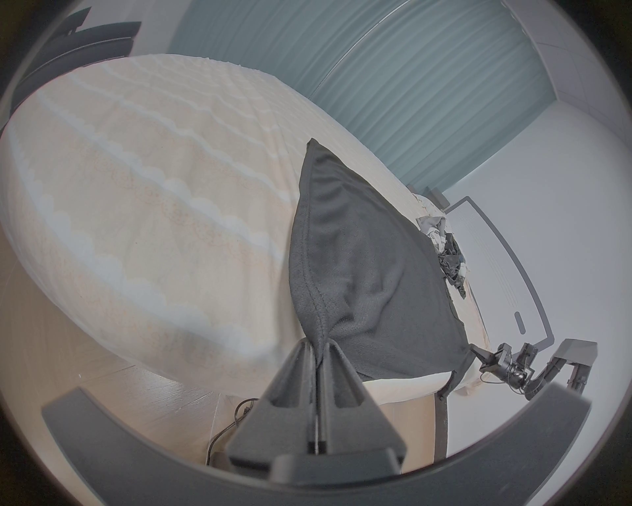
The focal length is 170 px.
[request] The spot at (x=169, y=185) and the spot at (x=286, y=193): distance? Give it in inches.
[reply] 4.7
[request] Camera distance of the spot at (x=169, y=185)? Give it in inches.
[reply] 4.1
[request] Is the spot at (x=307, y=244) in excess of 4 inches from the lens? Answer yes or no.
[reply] yes
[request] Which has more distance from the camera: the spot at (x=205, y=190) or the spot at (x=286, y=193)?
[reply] spot at (x=286, y=193)
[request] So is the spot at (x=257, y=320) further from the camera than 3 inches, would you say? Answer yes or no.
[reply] yes
